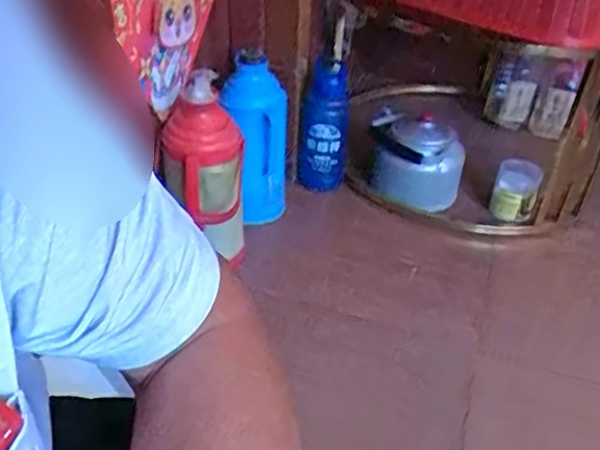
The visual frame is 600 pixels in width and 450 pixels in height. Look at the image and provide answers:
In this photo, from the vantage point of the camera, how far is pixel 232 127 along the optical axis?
1.093 metres

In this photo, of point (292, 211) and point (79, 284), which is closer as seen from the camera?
point (79, 284)

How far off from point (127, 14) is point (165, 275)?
2.540 feet

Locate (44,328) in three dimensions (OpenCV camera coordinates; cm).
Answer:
(-11.2, 4.5, 27.0)

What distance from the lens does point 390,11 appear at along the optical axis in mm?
1207

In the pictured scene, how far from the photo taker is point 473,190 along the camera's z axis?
1415mm

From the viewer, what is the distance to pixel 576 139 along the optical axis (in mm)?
1771

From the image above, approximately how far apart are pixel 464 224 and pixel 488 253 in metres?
0.085

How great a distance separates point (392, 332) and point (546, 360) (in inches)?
11.21

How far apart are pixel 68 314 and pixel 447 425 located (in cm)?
95.1

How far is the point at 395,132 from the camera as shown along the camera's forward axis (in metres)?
1.335

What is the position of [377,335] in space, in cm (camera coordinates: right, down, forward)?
(15.3, 21.9, 121.6)

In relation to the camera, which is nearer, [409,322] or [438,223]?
[409,322]

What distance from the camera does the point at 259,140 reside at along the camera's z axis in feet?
4.003

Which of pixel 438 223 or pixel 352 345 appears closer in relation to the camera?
pixel 352 345

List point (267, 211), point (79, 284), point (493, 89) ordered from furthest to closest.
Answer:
point (493, 89)
point (267, 211)
point (79, 284)

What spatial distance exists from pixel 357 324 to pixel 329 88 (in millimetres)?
484

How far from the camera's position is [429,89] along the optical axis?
175.6cm

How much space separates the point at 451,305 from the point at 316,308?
0.968 ft

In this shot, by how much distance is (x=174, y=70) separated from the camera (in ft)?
3.565

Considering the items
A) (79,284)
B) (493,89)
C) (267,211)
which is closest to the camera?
(79,284)

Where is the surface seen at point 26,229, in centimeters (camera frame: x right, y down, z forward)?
(-10.4, 0.2, 23.5)

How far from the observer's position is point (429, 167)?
129.2 cm
